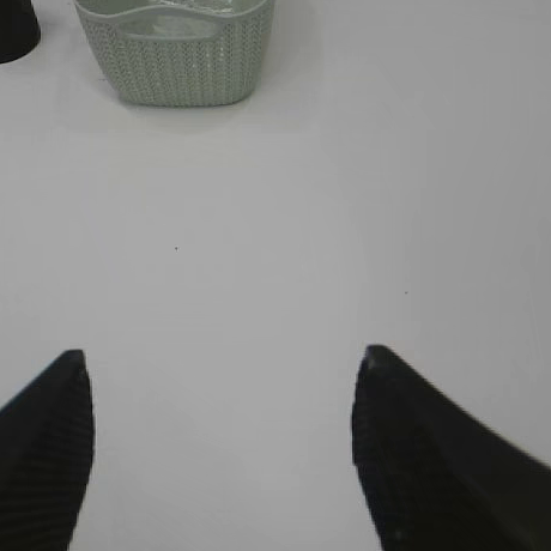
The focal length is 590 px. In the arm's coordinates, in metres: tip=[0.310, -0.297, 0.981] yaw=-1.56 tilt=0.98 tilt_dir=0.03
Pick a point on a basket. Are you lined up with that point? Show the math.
Basket: at (176, 41)
Going straight down, the gripper lands at: (224, 508)
Gap right in the picture ≈ -0.030 m
Gap up in the picture ≈ 0.306 m
Picture right, in the arm's axes = (cos(yaw), sin(yaw)) = (cos(-1.56), sin(-1.56)) = (0.011, -1.000)
Picture up, in the arm's axes = (-sin(yaw), cos(yaw)) = (1.000, 0.011)
Move = gap right · picture right + gap up · picture up = -0.030 · (0.011, -1.000) + 0.306 · (1.000, 0.011) = (0.306, 0.033) m
New position = tip + move = (0.310, -0.297) + (0.306, 0.033) = (0.616, -0.264) m
Length of the move = √(0.306² + 0.033²) = 0.308 m
Lined up (within 0.02 m)? 0.308 ≥ 0.02, so no
